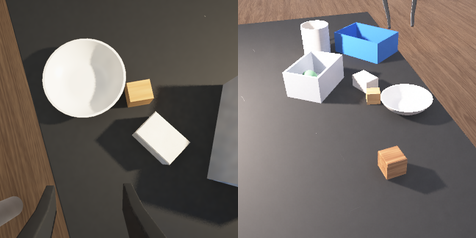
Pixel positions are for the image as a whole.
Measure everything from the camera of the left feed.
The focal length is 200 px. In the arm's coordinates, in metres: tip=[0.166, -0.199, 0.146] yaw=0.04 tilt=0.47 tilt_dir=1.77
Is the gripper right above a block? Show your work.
Block: at (160, 139)
Spot straight below the gripper: (96, 179)
Offset right in the image ~ 0.081 m
Offset up in the image ~ 0.049 m
Image right, in the arm's axes = (cos(yaw), sin(yaw)) = (cos(0.04), sin(0.04)) = (0.999, 0.040)
Image up, in the arm's axes = (-sin(yaw), cos(yaw)) = (-0.040, 0.999)
Move = offset right * image right + offset up * image up = 0.081 * (0.999, 0.040) + 0.049 * (-0.040, 0.999) = (0.079, 0.052) m
Target = tip + move = (0.166, -0.199) + (0.079, 0.052) = (0.245, -0.147) m
Length of the move = sqrt(0.079**2 + 0.052**2) = 0.095 m
Lined up (within 0.02 m)? 0.095 >= 0.02, so no
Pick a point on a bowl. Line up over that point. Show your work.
Bowl: at (84, 78)
Spot straight below the gripper: (96, 179)
Offset right in the image ~ -0.014 m
Offset up in the image ~ 0.146 m
Image right, in the arm's axes = (cos(yaw), sin(yaw)) = (cos(0.04), sin(0.04)) = (0.999, 0.040)
Image up, in the arm's axes = (-sin(yaw), cos(yaw)) = (-0.040, 0.999)
Move = offset right * image right + offset up * image up = -0.014 * (0.999, 0.040) + 0.146 * (-0.040, 0.999) = (-0.020, 0.145) m
Target = tip + move = (0.166, -0.199) + (-0.020, 0.145) = (0.146, -0.054) m
Length of the move = sqrt((-0.020)**2 + 0.145**2) = 0.146 m
Lined up already (within 0.02 m)? 0.146 >= 0.02, so no
